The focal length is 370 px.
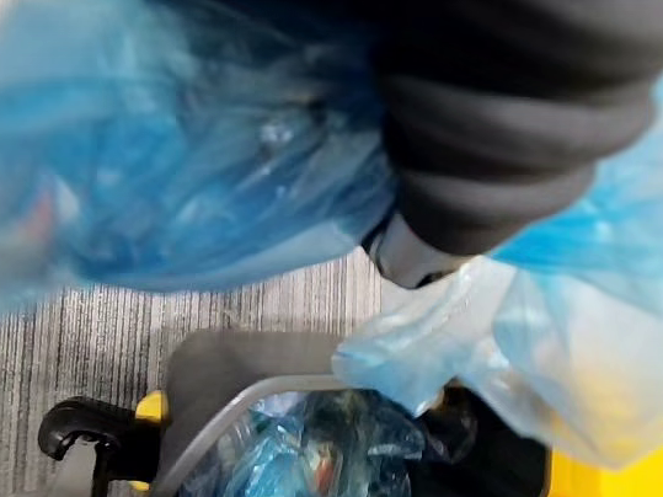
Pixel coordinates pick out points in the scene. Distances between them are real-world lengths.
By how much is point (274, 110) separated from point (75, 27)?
0.040 m

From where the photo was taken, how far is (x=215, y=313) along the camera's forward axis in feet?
1.874

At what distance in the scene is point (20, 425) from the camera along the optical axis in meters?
0.466

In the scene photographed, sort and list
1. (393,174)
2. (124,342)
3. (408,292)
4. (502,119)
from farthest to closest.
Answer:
(124,342)
(408,292)
(393,174)
(502,119)

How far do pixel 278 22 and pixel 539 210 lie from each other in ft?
0.188

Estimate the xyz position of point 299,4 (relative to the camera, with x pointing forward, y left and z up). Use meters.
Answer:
(0.063, 0.005, 0.041)

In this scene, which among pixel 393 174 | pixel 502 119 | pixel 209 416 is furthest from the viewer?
pixel 209 416

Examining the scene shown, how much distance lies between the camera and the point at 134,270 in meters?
0.103

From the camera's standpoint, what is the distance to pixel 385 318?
0.157m

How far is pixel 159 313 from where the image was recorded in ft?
1.772

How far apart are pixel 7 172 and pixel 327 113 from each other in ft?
0.245

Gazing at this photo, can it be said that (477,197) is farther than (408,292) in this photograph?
No

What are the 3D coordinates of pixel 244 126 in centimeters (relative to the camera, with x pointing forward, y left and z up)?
(8.1, 1.8, 2.6)

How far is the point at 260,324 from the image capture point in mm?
597

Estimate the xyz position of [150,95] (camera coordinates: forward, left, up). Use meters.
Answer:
(0.078, 0.037, 0.032)

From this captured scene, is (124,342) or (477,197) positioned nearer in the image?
(477,197)

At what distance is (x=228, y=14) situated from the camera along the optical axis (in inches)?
2.62

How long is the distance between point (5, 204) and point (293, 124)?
7.4 centimetres

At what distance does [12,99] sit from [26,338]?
51.7cm

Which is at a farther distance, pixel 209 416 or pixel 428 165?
pixel 209 416

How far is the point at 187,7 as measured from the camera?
2.63 inches

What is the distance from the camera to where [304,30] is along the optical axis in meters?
0.068

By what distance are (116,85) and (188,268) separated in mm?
47
